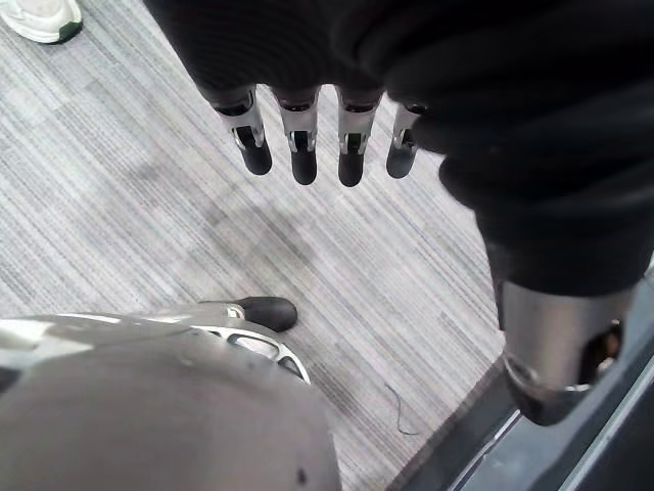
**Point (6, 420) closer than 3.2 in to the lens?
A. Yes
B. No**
B

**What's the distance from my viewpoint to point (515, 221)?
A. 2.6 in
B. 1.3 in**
A

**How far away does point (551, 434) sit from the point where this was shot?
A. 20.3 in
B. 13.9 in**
A

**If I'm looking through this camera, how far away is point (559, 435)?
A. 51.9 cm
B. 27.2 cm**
A

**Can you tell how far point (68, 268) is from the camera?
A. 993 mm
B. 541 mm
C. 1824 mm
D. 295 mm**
B

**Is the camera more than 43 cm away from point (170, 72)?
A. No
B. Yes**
B

